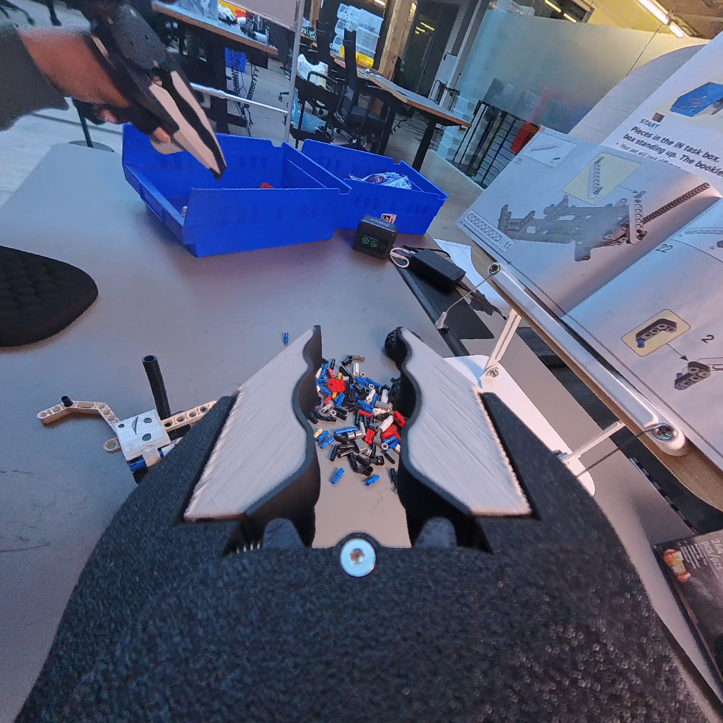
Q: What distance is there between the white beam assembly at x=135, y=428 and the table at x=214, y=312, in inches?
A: 8.6in
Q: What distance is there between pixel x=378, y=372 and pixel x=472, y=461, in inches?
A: 12.8in
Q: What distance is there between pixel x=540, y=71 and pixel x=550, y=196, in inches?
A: 214.3in
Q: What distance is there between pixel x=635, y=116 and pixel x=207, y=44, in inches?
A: 121.7in
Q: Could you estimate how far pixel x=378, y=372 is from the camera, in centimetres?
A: 39.8cm
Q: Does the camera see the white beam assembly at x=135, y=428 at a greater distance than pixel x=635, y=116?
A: no
